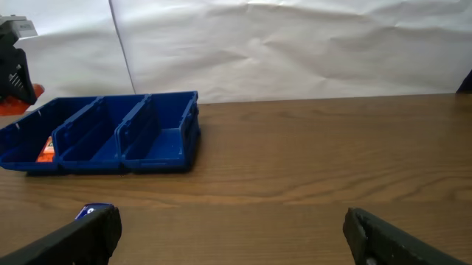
To line up with the blue tray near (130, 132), the gripper must shift left.
Depth-wise, along the approach, the blue tray lies in front of the fingers by 0.256 m.
